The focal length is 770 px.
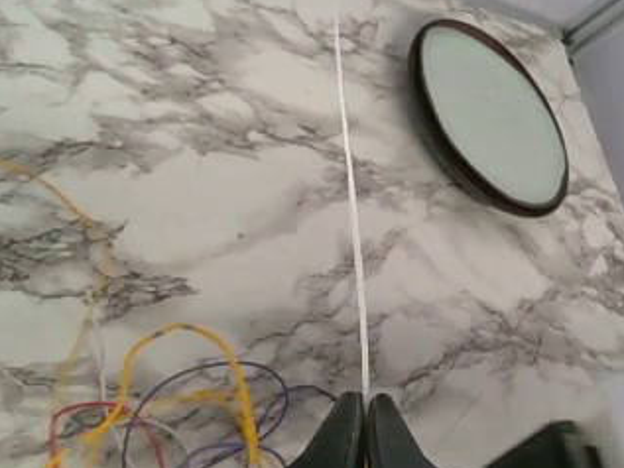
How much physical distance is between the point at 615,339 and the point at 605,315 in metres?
0.025

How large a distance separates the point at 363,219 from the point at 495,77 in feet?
0.808

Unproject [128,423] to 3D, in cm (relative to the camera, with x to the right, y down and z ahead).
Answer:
(-9.7, 10.1, 41.0)

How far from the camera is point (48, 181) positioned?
1.468 ft

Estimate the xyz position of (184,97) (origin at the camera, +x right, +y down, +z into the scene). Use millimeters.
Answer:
(-84, -90, 534)

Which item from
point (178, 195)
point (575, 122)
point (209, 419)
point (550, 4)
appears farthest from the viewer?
point (550, 4)

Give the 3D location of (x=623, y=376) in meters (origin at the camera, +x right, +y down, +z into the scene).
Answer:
(0.093, 0.042, 0.220)

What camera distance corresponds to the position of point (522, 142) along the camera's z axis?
2.372 ft

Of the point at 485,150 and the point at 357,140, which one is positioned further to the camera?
the point at 485,150

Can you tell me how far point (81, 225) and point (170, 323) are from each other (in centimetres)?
7.4

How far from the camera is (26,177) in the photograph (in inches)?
17.36

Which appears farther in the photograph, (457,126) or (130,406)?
(457,126)

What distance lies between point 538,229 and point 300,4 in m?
0.295

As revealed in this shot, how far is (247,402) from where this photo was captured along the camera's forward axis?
0.451 metres

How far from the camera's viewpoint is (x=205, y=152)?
20.63 inches

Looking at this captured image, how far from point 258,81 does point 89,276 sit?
0.709 ft

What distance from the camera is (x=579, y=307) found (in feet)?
2.313

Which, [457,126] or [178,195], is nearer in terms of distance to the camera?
[178,195]

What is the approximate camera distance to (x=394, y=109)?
2.189ft

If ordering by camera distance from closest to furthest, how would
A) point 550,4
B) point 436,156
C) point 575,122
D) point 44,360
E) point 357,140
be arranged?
point 44,360 < point 357,140 < point 436,156 < point 575,122 < point 550,4

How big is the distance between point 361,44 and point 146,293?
330 millimetres

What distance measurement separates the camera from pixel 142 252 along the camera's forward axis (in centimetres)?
46.2

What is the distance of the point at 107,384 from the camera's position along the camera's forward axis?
1.356 ft
